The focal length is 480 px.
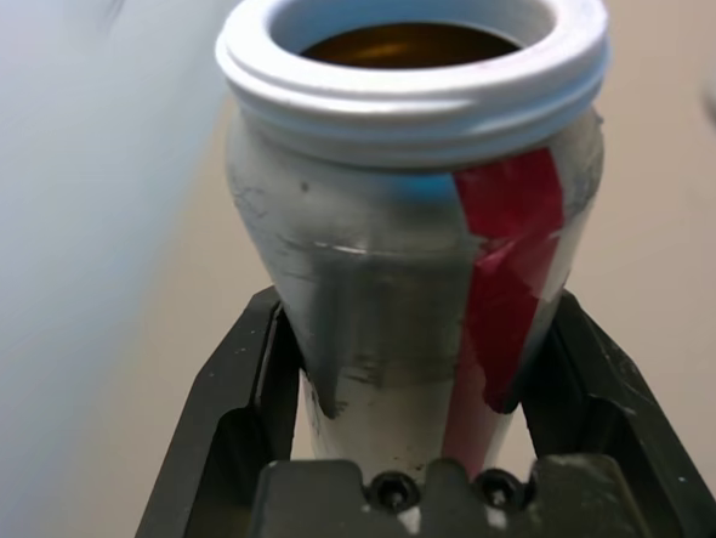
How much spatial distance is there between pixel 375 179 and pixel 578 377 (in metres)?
0.049

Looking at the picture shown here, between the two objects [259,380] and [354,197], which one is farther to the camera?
[259,380]

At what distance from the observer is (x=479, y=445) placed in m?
0.097

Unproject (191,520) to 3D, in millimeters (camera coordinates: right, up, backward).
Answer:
(-22, -34, -64)

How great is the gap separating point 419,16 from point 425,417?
67 millimetres

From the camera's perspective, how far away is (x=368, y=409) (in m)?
0.087

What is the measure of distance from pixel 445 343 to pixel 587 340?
0.100 ft

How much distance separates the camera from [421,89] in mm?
51

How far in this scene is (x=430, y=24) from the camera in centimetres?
7.6

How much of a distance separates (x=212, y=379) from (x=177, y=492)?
0.064 ft

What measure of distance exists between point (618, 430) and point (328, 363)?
0.047 m

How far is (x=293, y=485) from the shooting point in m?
0.061

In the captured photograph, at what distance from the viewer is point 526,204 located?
0.192ft

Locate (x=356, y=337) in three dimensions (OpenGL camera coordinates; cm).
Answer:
(0.0, -1.0, -7.3)

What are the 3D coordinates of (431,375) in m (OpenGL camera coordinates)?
(0.012, -0.017, -0.077)

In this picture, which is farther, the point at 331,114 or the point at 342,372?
the point at 342,372

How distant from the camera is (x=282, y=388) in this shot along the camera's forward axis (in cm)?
9.2

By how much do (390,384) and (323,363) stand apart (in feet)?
0.041

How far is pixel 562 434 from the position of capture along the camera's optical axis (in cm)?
8.2

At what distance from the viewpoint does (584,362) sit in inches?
3.12
